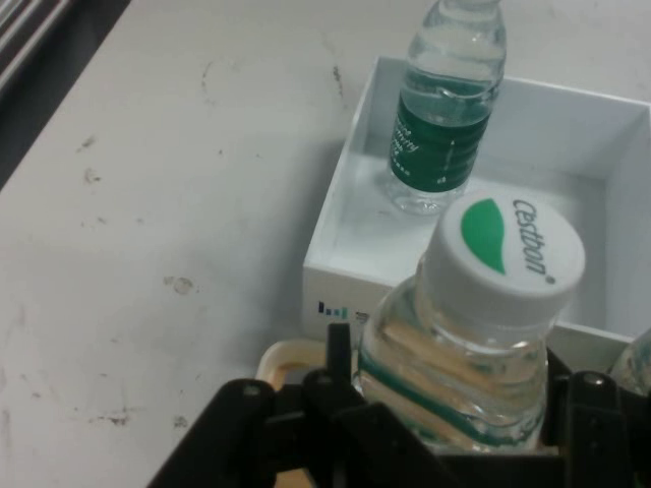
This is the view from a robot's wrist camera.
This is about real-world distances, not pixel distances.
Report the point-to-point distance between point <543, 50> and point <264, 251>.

336 millimetres

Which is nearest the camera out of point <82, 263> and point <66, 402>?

point <66, 402>

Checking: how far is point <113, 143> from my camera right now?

483 millimetres

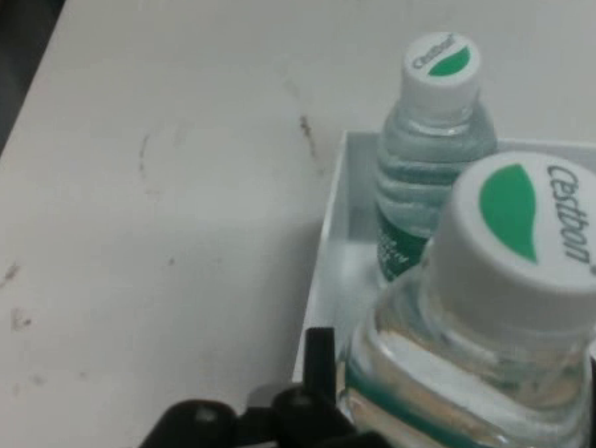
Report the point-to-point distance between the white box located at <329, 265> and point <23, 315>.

199 millimetres

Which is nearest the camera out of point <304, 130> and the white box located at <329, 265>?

the white box located at <329, 265>

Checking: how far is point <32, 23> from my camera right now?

958 millimetres

